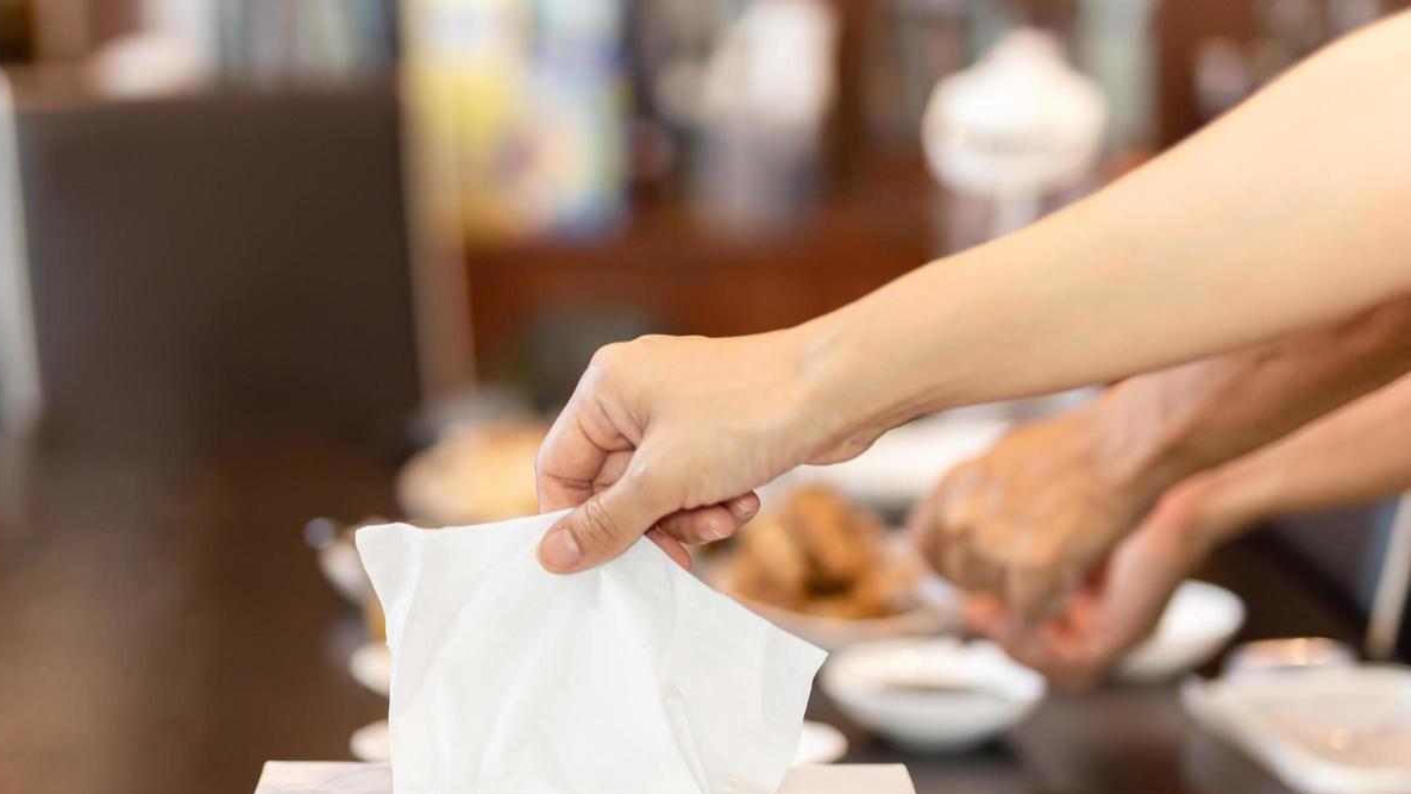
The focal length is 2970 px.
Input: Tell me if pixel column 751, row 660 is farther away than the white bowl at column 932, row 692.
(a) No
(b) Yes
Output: a
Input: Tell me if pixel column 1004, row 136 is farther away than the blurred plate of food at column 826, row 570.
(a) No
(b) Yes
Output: b
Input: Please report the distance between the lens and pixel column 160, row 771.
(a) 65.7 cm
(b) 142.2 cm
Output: b
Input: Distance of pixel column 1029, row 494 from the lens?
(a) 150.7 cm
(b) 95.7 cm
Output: a
